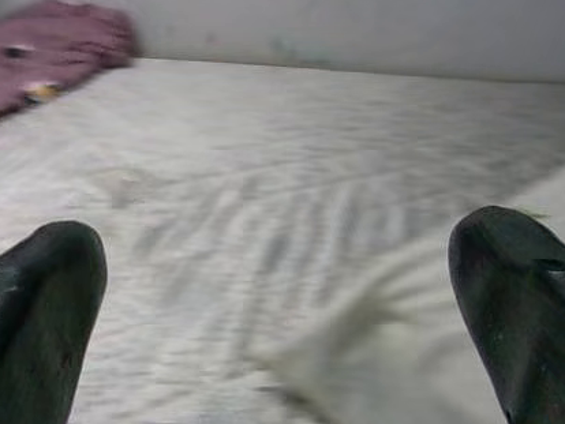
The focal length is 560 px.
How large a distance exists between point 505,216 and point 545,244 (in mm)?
13

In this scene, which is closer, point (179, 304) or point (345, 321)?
point (345, 321)

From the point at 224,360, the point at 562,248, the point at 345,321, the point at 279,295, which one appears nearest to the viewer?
the point at 562,248

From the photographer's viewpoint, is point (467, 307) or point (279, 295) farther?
point (279, 295)

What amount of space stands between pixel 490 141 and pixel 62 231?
3.248 ft

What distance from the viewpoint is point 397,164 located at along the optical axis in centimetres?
87.8

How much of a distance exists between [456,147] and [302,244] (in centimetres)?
43.0

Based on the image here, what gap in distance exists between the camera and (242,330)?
49.8 cm

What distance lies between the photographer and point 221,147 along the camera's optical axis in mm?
915

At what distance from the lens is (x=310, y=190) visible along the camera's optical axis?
2.555ft

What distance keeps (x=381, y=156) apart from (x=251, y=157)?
209 millimetres

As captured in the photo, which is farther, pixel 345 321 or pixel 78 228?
pixel 345 321

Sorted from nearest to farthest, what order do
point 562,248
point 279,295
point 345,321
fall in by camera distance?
point 562,248, point 345,321, point 279,295

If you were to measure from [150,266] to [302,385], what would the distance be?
25.2cm

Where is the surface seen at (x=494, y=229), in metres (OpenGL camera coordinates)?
(0.035, -0.003, -0.094)

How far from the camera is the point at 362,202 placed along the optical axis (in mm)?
750

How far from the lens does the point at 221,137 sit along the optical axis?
0.96 metres

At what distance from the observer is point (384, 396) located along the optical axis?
366mm

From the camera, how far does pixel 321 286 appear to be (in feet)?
1.86

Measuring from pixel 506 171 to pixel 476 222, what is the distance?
827 millimetres

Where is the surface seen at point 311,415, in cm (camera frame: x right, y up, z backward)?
(2.1, -15.2, -41.5)

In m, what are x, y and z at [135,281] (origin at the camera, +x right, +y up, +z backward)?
(-0.151, -0.071, -0.559)

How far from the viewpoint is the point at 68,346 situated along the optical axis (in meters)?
0.08
